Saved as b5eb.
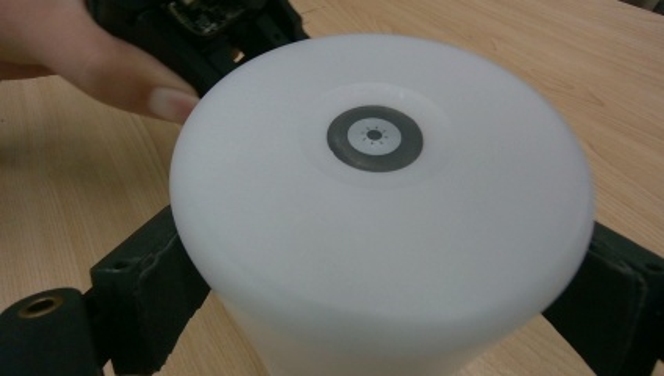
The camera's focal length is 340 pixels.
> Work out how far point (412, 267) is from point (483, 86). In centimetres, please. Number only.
4.6
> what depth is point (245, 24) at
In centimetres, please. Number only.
14.5
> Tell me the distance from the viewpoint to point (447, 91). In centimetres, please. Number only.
7.2
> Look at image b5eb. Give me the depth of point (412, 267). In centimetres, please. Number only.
5.0
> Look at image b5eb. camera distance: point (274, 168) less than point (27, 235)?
yes
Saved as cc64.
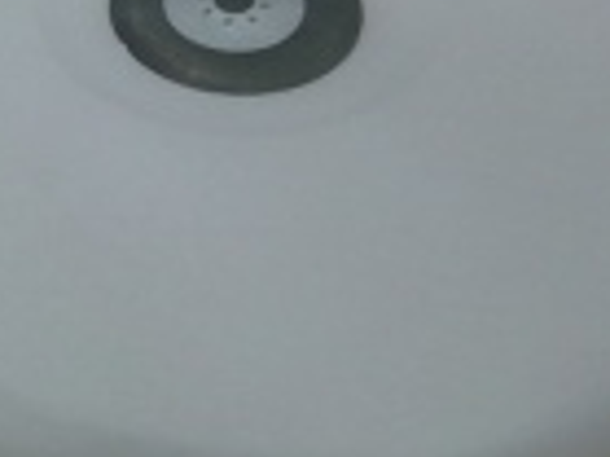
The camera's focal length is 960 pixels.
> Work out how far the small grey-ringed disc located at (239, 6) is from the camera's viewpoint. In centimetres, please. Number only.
6.7
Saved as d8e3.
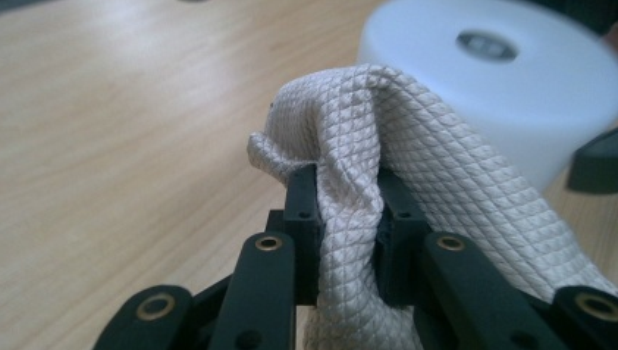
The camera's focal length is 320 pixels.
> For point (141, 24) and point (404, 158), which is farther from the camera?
point (141, 24)
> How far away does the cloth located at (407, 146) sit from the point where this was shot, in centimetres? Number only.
9.0
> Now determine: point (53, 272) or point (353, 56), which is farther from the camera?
point (353, 56)
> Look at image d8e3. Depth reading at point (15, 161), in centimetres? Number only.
21.0
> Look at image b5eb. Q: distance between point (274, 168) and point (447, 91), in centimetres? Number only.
4.0
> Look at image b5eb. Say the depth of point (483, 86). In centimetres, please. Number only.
7.3
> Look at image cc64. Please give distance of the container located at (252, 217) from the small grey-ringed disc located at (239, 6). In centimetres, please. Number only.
1.8
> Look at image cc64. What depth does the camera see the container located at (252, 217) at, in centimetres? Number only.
5.7
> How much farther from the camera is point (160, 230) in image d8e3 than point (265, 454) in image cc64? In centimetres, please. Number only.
13.6
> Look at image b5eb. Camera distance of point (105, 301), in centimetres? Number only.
6.0
